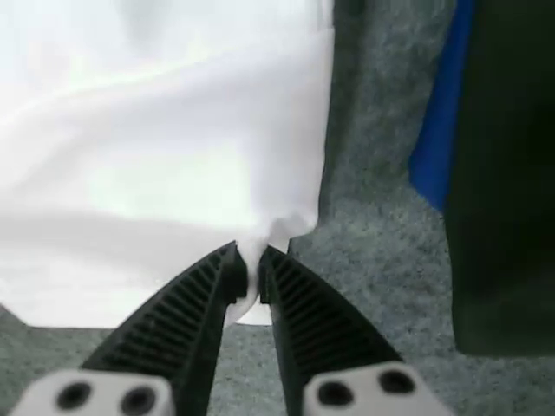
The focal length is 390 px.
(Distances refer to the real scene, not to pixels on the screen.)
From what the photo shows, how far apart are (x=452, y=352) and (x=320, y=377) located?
0.362 ft

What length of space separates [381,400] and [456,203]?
52 millimetres

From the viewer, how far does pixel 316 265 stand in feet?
0.472

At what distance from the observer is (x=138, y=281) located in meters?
0.143

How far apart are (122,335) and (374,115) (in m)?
0.089

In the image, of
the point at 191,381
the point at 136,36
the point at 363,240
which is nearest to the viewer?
the point at 191,381

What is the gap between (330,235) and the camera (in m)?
0.137

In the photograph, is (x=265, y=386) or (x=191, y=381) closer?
(x=191, y=381)

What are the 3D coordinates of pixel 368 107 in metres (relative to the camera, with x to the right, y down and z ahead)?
(0.028, -0.028, 0.114)

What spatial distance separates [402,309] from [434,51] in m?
0.094

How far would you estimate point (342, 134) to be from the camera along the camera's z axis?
0.390 feet

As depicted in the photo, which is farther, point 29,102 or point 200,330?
point 29,102

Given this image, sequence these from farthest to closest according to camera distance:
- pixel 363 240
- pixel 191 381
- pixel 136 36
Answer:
pixel 363 240
pixel 136 36
pixel 191 381

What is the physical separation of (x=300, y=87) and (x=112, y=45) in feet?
0.170

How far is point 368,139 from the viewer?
119mm

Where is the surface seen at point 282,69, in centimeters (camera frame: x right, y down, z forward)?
(0.3, -3.6, 10.7)

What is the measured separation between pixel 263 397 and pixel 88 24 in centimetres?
16.5

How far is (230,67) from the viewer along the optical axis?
0.107 m

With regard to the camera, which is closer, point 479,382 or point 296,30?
point 296,30

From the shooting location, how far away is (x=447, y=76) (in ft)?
0.327

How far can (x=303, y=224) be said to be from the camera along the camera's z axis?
132 mm

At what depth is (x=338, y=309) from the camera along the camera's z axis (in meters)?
0.101

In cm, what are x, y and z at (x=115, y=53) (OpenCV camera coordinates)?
(-4.2, -4.1, 10.7)
